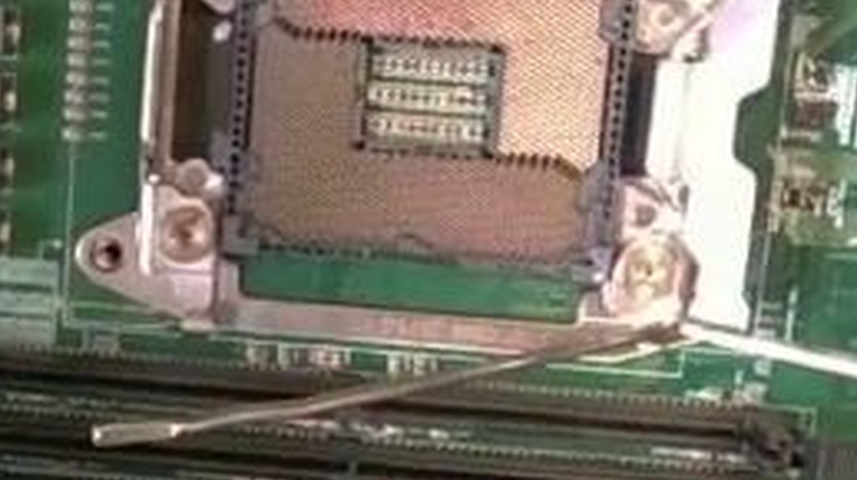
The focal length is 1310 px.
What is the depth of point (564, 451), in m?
0.203
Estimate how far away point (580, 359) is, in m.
0.202
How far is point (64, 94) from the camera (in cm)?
20.2
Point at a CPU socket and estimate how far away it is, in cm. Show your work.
Location: (474, 97)
Edges: (148, 74), (736, 111)
Span in the image = sqrt((736 - 148)^2 + (111 - 74)^2) = 589 px
Actual span: about 8.6 cm
Depth = focal length * actual span / span in the image = 1310 * 8.6 / 589 = 19.1 cm
